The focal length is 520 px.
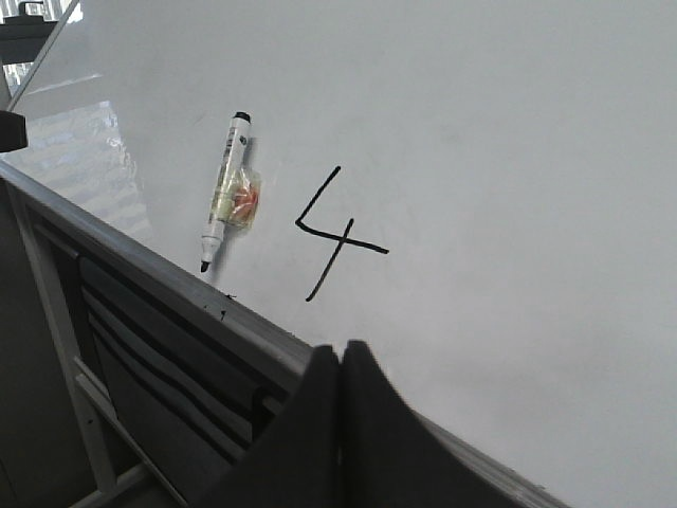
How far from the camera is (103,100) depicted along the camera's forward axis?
2.006 feet

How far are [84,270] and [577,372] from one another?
0.549 metres

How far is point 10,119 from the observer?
42.1 cm

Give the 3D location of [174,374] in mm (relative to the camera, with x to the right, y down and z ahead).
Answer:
(-167, 130, 516)

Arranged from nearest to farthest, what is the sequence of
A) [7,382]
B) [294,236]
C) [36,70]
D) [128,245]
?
[294,236], [128,245], [36,70], [7,382]

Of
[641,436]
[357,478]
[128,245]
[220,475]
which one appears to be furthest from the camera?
[220,475]

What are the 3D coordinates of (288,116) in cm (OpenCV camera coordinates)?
(-4.4, -10.1, 41.8)

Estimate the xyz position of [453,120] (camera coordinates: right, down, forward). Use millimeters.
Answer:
(70, -78, 329)

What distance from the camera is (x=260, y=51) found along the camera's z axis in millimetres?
471

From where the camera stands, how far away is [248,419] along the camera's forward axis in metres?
0.436

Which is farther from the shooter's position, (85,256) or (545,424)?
(85,256)

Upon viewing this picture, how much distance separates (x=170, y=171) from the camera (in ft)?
1.580

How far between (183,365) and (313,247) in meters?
0.217

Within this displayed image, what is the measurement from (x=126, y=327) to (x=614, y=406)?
0.498 metres

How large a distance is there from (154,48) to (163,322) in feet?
1.026

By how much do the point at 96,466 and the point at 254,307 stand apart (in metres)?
0.958

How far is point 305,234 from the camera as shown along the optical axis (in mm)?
362

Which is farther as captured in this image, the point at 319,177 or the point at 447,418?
the point at 319,177

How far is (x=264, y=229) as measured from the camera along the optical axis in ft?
1.268

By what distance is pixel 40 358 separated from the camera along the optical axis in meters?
0.950

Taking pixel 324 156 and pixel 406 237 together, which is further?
pixel 324 156

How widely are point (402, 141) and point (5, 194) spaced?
0.734 metres

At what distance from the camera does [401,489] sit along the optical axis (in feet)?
0.207
